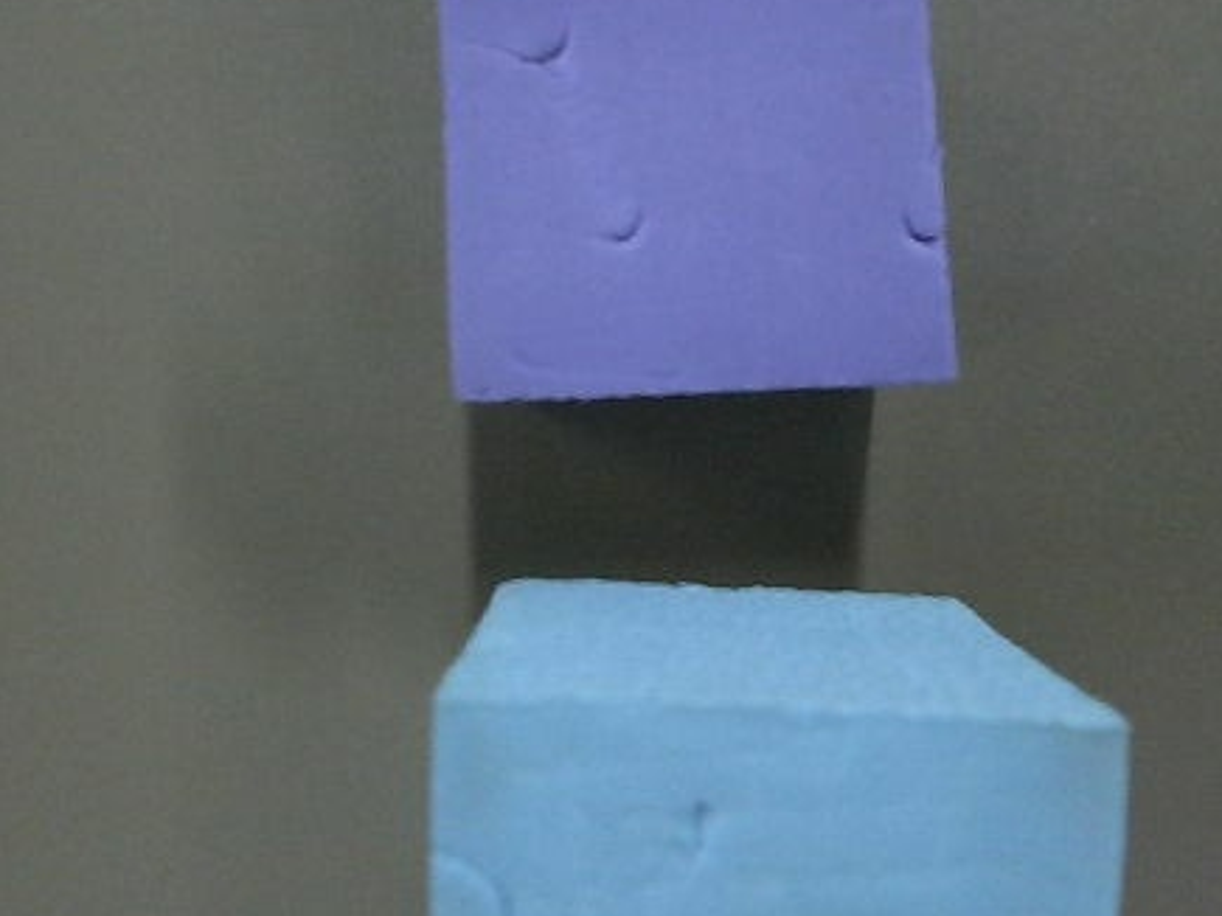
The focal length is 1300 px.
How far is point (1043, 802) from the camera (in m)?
0.12
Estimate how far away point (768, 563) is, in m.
0.21
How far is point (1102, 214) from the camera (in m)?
0.22
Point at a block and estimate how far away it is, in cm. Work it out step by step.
Position in the image: (689, 774)
Edge pixels: (434, 775), (1125, 775)
Apparent span = 1125 - 434 = 691 px
Actual span ~ 6.5 cm
Depth = focal length * actual span / apparent span = 1300 * 6.5 / 691 = 12.2 cm
